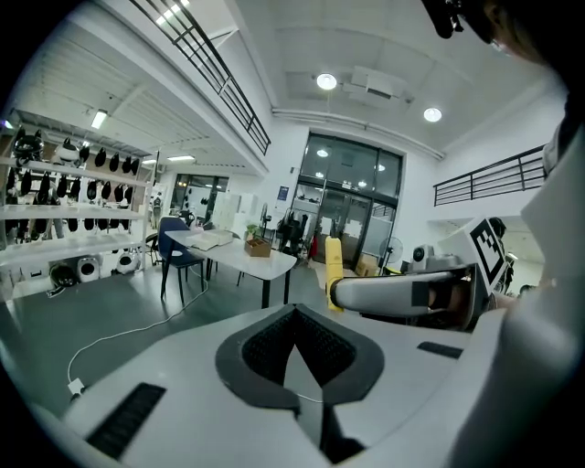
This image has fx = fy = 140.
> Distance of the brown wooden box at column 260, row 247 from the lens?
1.06m
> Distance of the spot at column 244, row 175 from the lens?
4.58m
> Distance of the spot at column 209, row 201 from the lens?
5.14m
